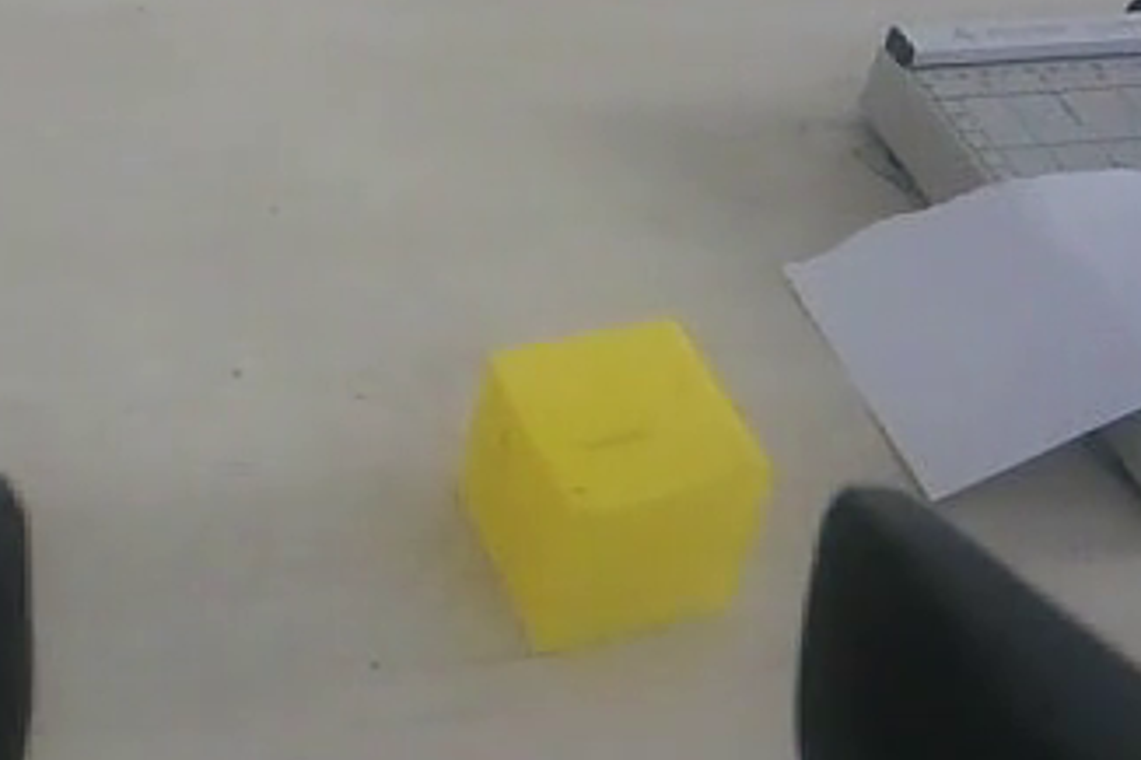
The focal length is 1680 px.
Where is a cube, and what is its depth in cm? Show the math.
Position in the image: (617, 478)
Edges: (576, 337), (654, 624)
Size in the image = √((654 − 576)² + (624 − 337)²) = 297 px
True size ≈ 8.4 cm
Distance = focal length × true size ÷ size in the image = 1680 × 8.4 ÷ 297 = 47.5 cm
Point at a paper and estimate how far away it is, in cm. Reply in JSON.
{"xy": [1006, 320], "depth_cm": 56.3}
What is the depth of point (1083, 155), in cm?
62.6
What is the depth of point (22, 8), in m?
0.67
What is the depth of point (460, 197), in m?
0.62
